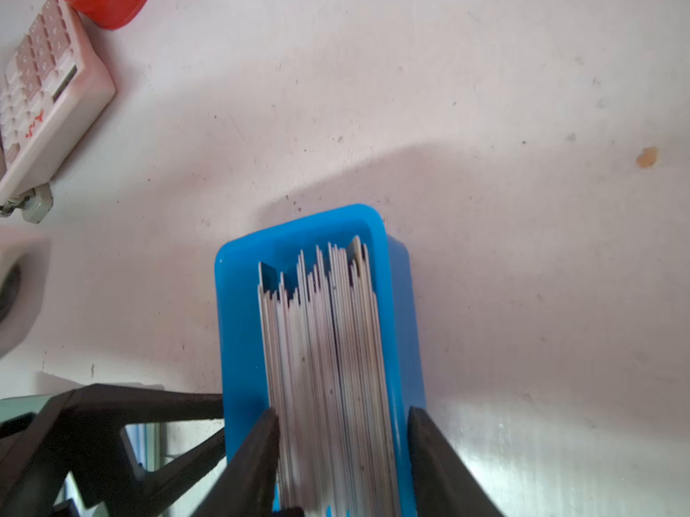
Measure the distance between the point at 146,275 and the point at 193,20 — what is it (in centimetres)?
17.5

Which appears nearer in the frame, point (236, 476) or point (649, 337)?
point (236, 476)

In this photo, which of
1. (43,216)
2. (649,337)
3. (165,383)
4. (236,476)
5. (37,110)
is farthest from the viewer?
(43,216)

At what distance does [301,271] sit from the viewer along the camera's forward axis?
0.384 feet

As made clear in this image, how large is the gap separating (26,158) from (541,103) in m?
0.314

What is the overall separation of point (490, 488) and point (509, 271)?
3.51 inches

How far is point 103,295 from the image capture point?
0.752 ft

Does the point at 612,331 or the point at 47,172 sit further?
the point at 47,172

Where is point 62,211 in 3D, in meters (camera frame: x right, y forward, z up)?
(-0.246, 0.253, 0.038)

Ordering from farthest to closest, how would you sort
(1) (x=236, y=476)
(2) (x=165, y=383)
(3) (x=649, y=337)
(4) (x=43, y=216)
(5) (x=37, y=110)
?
(4) (x=43, y=216) > (5) (x=37, y=110) > (2) (x=165, y=383) > (3) (x=649, y=337) > (1) (x=236, y=476)

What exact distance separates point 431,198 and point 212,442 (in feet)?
0.513

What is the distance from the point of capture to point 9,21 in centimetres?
30.5

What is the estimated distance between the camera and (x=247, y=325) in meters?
0.137

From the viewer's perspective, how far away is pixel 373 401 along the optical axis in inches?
3.81

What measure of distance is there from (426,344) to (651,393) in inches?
3.25

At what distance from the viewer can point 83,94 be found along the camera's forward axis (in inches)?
7.71

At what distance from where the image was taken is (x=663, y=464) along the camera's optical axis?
0.114m

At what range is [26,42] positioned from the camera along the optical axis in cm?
24.7

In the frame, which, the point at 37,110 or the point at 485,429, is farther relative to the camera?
the point at 37,110

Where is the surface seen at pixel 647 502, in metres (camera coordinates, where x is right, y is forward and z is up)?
(0.113, 0.115, -0.085)

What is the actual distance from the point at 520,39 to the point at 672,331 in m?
0.128

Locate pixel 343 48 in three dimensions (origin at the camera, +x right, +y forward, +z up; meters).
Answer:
(-0.001, 0.168, 0.111)

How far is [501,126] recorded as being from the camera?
0.452 feet
